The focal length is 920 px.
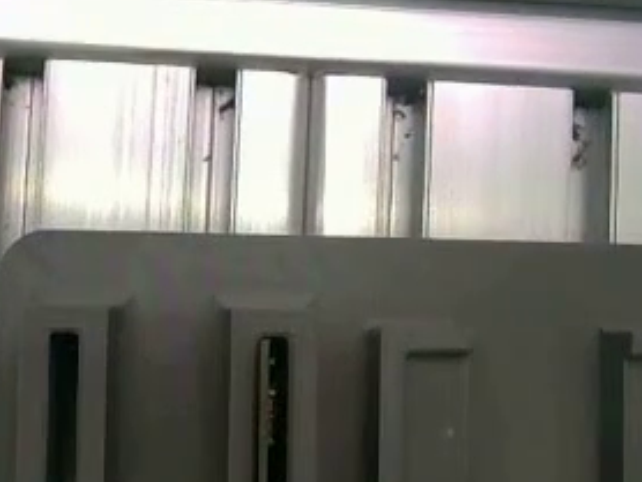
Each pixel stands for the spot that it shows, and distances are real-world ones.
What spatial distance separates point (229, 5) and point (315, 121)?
30mm

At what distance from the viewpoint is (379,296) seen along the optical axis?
183mm

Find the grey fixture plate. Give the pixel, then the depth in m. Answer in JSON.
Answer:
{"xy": [516, 277], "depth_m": 0.188}

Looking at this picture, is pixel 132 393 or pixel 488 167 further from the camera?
pixel 488 167

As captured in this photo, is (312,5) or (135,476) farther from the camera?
(312,5)

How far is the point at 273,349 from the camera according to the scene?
0.159m

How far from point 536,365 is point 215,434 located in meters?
0.065

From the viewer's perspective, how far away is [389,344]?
0.568 feet

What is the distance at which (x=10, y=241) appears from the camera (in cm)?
18.3

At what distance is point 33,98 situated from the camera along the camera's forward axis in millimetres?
189

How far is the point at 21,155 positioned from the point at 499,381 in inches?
4.23

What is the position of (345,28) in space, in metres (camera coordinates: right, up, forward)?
(0.005, 0.045, 0.196)

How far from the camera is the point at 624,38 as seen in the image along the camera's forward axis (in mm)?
204

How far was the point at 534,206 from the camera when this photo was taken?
0.197 metres

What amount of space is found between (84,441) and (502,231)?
9.6 cm

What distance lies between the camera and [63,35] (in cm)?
18.6

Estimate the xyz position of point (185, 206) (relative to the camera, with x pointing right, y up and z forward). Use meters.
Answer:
(-0.028, 0.007, 0.187)
